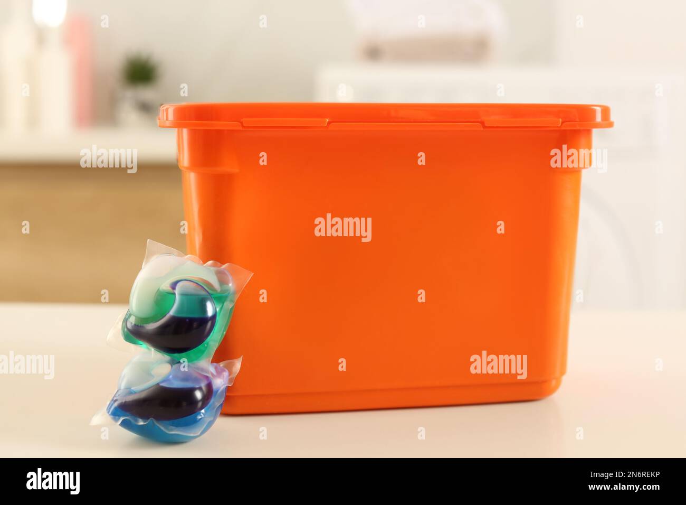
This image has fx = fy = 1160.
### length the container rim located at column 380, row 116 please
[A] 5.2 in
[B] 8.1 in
[B] 8.1 in

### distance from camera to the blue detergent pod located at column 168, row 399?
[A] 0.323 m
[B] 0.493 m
[B] 0.493 m

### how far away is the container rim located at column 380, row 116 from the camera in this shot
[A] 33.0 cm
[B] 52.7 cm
[B] 52.7 cm

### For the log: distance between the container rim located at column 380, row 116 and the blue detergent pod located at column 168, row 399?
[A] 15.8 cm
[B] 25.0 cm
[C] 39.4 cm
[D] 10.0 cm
[A] 15.8 cm

